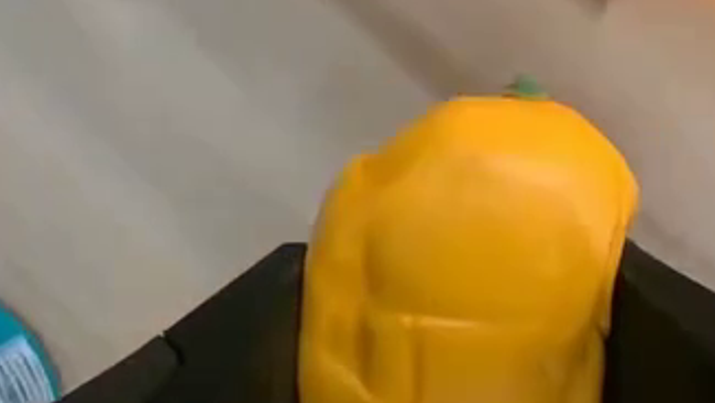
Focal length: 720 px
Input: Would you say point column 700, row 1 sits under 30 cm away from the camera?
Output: Yep.
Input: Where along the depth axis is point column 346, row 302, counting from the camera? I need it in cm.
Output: 9 cm.
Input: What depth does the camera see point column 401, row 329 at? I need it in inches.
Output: 3 in.
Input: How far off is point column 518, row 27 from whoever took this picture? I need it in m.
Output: 0.19 m.
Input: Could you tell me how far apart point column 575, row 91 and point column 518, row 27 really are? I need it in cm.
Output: 2 cm.
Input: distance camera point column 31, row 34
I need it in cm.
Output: 21 cm.
